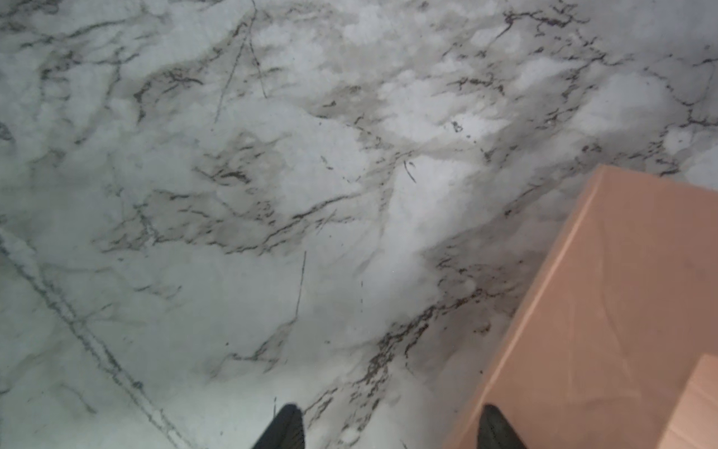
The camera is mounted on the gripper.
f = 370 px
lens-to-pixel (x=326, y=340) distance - 13.6 cm
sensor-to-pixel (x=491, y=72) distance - 14.3 cm
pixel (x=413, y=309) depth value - 13.7 cm
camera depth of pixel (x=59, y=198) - 13.7 cm
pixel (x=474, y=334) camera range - 13.7 cm
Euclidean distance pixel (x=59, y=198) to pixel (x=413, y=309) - 13.0 cm
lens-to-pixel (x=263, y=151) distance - 13.9 cm
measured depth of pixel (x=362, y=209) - 13.9 cm
